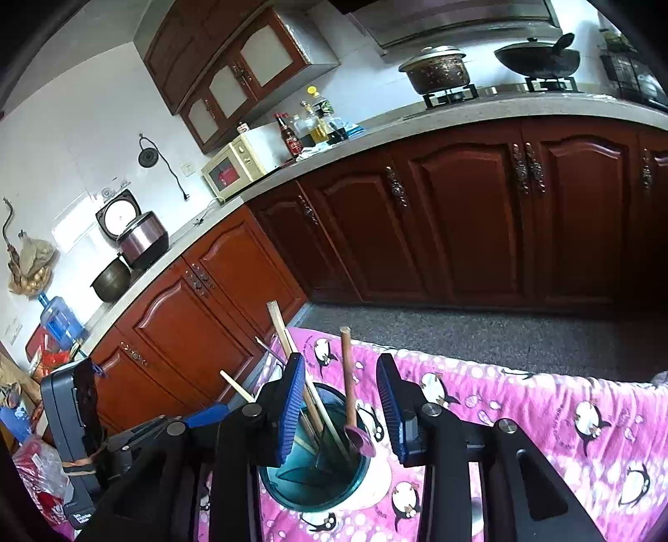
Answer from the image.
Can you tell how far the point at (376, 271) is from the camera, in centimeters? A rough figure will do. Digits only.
110
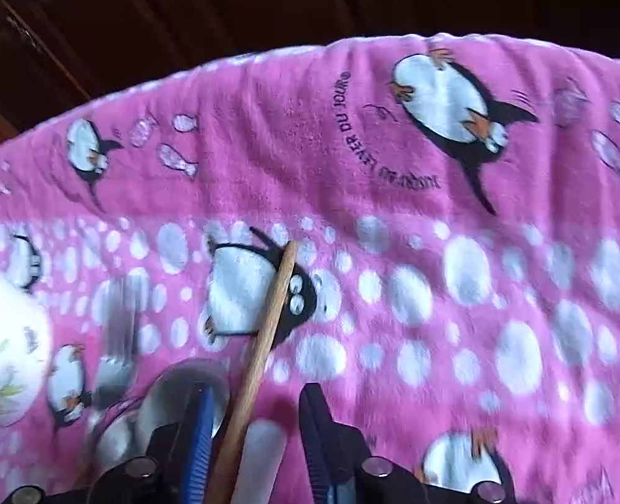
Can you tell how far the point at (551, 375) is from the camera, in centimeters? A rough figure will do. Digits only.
11
